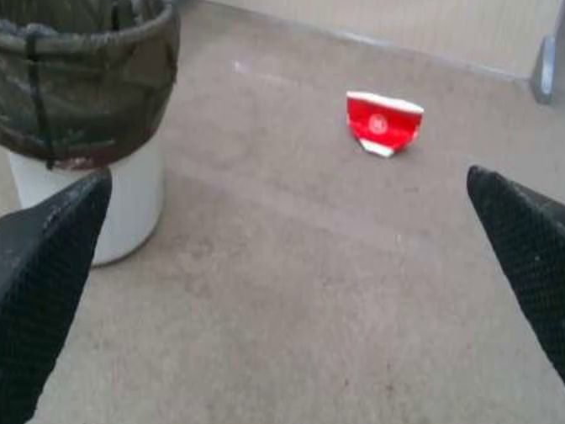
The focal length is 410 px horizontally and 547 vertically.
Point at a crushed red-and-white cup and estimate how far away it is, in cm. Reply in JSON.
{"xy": [384, 122], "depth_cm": 81.9}
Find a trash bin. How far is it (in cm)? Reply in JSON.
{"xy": [76, 102], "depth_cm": 40.4}
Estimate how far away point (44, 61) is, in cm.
38.1
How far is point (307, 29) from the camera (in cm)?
141.0
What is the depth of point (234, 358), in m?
0.45
